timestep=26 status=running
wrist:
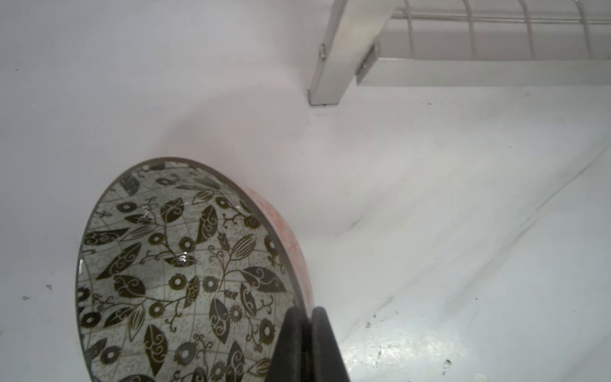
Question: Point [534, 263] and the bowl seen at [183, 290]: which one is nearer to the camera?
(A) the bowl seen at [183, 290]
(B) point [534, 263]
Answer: (A) the bowl seen at [183, 290]

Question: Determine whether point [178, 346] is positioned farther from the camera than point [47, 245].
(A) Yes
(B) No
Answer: (B) No

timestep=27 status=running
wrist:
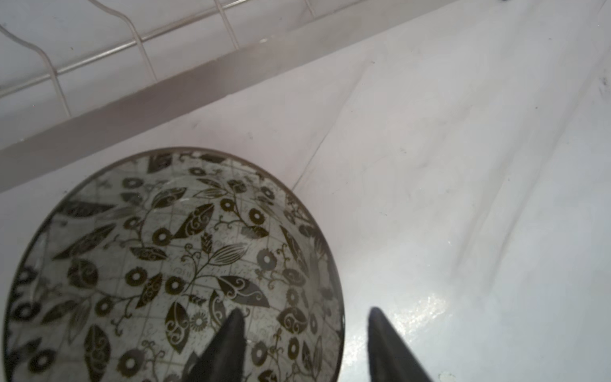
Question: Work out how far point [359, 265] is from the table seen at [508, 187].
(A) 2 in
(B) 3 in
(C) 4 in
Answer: (C) 4 in

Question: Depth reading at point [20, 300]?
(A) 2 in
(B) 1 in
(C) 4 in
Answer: (C) 4 in

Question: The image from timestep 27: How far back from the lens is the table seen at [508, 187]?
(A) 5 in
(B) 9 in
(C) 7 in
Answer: (C) 7 in

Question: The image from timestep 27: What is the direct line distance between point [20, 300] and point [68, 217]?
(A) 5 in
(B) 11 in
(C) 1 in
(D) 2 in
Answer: (C) 1 in

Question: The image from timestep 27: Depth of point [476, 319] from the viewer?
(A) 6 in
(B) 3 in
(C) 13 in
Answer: (A) 6 in

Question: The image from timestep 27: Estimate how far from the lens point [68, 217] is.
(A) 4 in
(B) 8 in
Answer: (A) 4 in

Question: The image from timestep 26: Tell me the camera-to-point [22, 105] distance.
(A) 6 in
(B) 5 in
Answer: (A) 6 in

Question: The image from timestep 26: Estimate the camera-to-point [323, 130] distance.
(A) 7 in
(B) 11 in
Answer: (A) 7 in

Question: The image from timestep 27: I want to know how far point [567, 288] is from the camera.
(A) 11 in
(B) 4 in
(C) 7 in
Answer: (C) 7 in

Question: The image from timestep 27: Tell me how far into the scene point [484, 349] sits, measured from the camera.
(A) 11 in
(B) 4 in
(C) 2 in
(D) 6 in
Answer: (D) 6 in

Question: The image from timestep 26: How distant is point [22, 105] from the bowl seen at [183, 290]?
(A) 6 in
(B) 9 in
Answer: (A) 6 in

